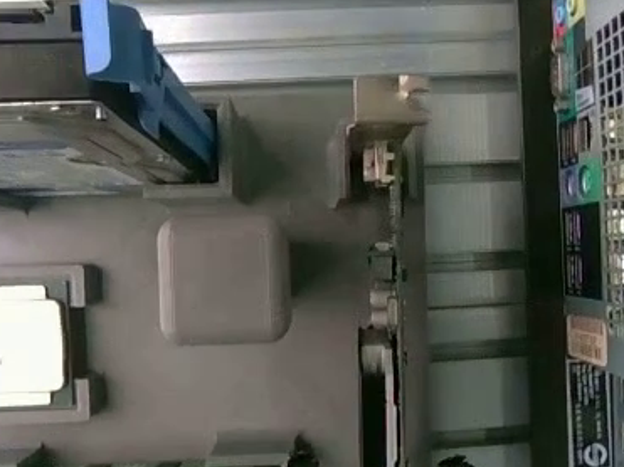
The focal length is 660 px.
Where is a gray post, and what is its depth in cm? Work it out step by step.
Position in the image: (221, 276)
Edges: (222, 215), (226, 346)
Apparent size = √((226 - 222)² + (346 - 215)²) = 131 px
Real size ≈ 3.0 cm
Distance from the camera = focal length × real size / apparent size = 660 × 3.0 / 131 = 15.1 cm
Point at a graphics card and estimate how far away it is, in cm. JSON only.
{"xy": [382, 404], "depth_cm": 21.4}
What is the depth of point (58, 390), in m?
0.270
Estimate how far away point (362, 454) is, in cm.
21.7
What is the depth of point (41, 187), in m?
0.245
